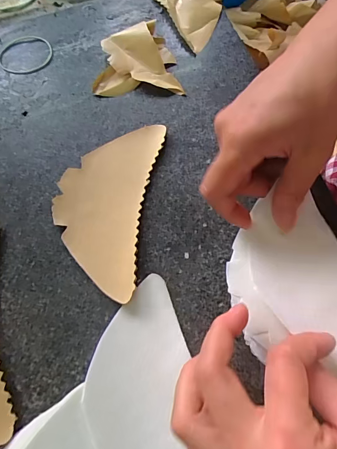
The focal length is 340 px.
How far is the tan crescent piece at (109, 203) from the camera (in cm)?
28.3
